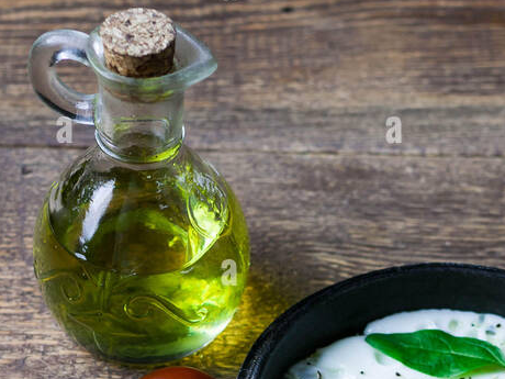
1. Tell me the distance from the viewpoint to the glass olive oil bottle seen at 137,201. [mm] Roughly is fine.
The camera depth at the glass olive oil bottle seen at 137,201 is 644 mm.
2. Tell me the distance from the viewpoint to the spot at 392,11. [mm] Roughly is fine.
The camera depth at the spot at 392,11 is 819 mm.
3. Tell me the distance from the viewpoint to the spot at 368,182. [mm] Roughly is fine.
The camera depth at the spot at 368,182 is 750 mm.
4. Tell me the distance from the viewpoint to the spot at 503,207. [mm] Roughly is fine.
The camera depth at the spot at 503,207 is 748 mm.
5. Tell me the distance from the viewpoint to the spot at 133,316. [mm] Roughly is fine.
The camera depth at the spot at 133,316 is 654 mm.
